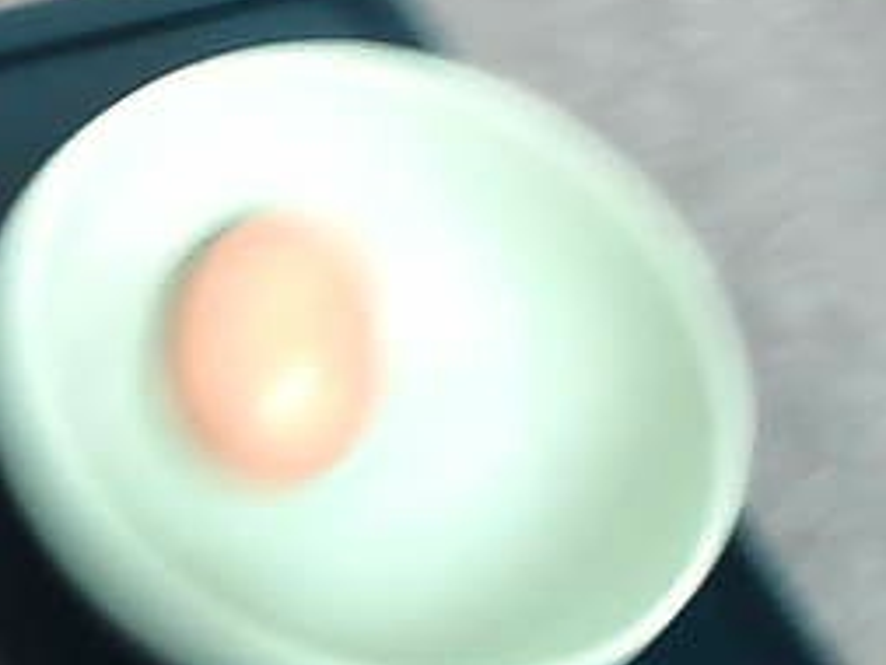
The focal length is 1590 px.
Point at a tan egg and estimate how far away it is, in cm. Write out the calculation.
Location: (271, 344)
Opposite edges: (274, 215), (274, 484)
Span in the image = 484 - 215 = 269 px
Physical span ≈ 5.7 cm
Depth = focal length · physical span / span in the image = 1590 · 5.7 / 269 = 33.7 cm
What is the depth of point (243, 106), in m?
0.322
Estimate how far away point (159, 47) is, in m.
0.385
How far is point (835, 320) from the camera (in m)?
0.394
